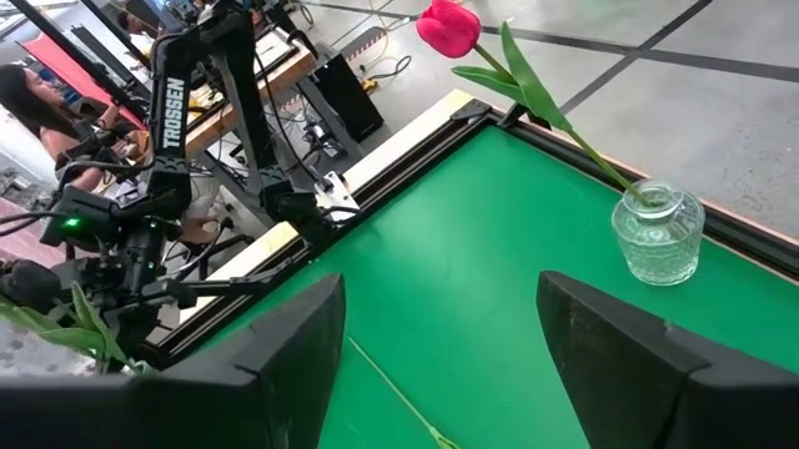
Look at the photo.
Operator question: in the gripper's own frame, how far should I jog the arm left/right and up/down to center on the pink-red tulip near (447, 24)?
right 1.0 inches, then up 3.6 inches
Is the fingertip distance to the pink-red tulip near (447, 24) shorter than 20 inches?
yes
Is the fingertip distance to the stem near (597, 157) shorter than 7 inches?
no
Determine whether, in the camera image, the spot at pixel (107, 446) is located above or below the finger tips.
below
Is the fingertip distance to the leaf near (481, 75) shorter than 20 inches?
yes
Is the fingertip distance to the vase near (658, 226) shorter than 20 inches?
yes
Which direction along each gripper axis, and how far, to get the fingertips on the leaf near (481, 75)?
right 2.2 inches, then up 2.1 inches, then forward 10.1 inches
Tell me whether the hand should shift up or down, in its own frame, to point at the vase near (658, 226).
down
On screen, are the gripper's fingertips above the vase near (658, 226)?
no
